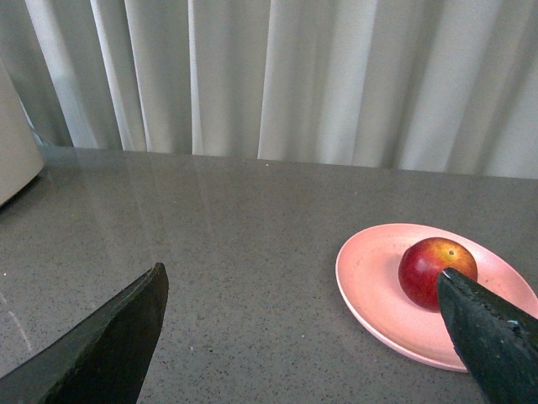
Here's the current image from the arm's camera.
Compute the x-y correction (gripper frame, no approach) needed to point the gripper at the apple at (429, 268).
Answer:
The gripper should go 16.2 cm right and 16.4 cm down.
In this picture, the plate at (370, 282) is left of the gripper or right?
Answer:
Right, no doubt.
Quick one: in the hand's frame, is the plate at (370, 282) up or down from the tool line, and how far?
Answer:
It's 22.2 cm down.
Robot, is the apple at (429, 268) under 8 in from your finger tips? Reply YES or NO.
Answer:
NO
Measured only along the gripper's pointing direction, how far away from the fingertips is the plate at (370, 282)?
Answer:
It's 23.8 cm.
